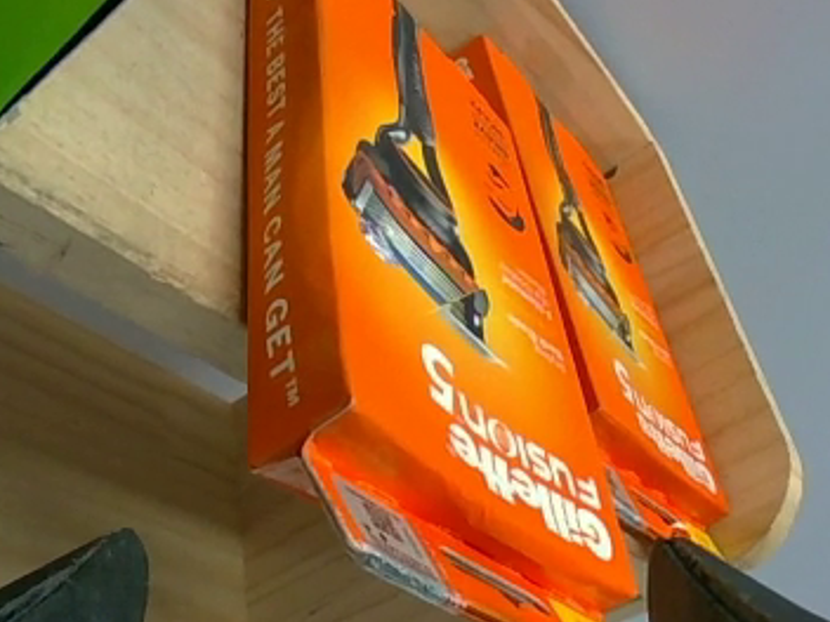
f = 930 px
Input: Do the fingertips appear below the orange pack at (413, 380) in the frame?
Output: yes
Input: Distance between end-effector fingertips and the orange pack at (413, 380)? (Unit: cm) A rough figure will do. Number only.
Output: 4
